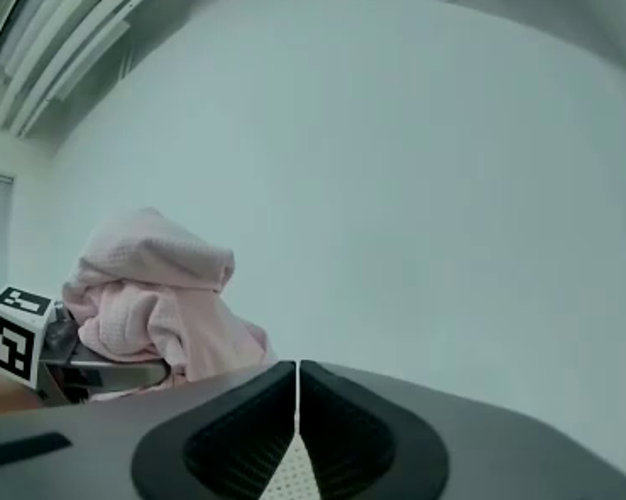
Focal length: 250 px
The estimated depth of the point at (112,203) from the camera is 39.3 inches.
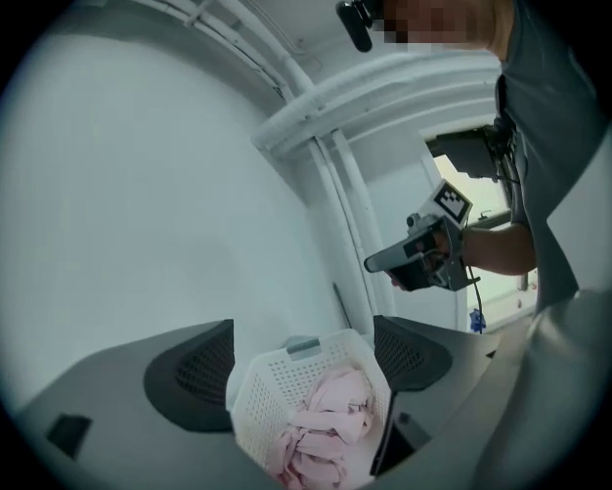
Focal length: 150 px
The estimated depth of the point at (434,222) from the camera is 7.1 inches.
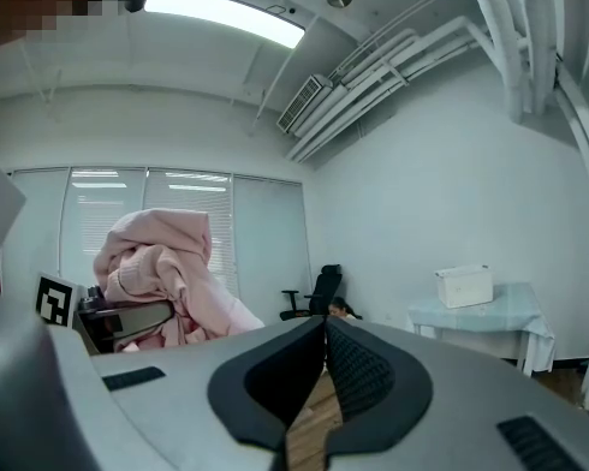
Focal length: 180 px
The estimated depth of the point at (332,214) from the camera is 106.2 inches.
